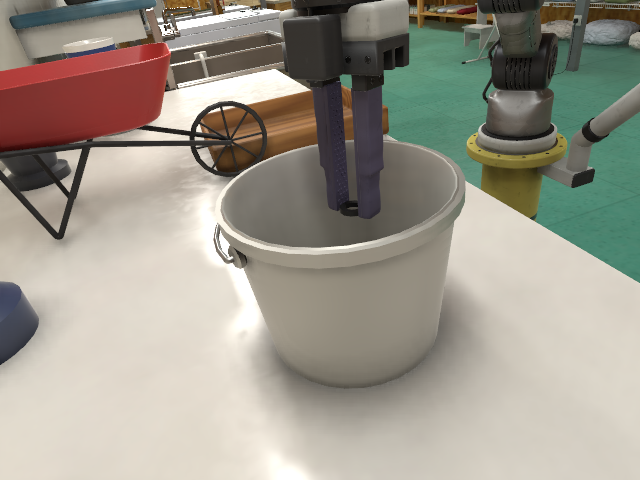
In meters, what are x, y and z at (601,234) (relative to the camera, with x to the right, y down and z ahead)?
(1.289, -0.025, 1.988)

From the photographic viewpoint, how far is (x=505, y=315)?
0.381m

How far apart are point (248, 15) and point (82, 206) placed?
8.315 feet

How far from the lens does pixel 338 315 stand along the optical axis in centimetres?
28.7

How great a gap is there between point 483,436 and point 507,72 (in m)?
0.642

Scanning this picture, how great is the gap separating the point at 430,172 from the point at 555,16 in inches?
271.47

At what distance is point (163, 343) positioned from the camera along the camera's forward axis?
40.9cm

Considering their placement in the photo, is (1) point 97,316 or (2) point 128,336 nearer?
(2) point 128,336

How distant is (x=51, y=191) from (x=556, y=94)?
13.232ft

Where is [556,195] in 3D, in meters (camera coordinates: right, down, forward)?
(1.268, -0.239, 2.328)

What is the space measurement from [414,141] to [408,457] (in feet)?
10.358

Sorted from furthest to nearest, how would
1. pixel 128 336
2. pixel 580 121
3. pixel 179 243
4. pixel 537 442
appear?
pixel 580 121 > pixel 179 243 > pixel 128 336 > pixel 537 442

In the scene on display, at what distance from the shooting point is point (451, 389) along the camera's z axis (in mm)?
326

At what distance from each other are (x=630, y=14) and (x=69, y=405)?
6.432 meters

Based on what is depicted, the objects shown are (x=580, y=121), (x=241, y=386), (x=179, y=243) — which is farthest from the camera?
(x=580, y=121)

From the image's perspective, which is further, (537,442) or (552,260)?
(552,260)

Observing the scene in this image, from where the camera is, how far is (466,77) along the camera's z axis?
4563mm

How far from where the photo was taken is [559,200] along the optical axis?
2.282 metres

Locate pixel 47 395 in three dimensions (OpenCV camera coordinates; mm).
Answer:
(-235, 134, 374)

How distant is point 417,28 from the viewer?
7760 mm

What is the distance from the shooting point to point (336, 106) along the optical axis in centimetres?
32.2

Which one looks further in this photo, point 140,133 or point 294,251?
point 140,133

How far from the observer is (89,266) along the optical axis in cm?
54.5
